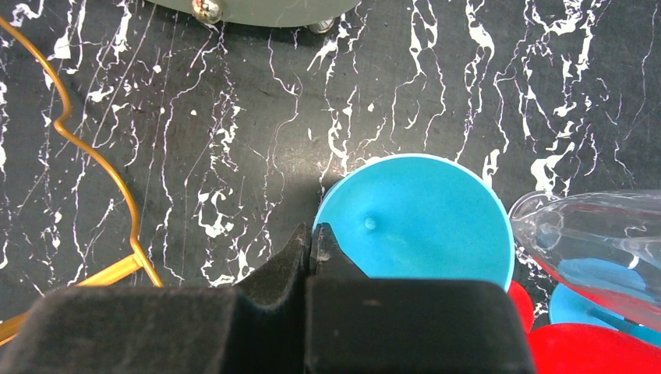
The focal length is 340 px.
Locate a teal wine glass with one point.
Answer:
(416,222)

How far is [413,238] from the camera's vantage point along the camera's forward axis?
0.644ft

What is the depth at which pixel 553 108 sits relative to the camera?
31.3cm

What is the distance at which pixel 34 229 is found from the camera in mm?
287

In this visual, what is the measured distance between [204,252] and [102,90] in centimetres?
16.4

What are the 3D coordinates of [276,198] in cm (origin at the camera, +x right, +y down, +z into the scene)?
(-4.8, 0.7, 29.9)

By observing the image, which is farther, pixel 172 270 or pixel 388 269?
pixel 172 270

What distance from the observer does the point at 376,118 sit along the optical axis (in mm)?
303

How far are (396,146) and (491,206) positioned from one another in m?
0.17

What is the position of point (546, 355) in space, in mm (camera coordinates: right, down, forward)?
(127, 97, 196)

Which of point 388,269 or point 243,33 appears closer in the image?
point 388,269

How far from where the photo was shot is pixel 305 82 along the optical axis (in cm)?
29.8

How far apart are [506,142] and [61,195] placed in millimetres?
398

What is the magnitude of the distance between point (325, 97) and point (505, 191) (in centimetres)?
18.6

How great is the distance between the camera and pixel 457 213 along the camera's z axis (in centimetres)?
16.2

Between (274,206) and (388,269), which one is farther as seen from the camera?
(274,206)

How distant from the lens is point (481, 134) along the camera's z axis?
30.9 cm

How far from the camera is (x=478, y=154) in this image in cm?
30.9
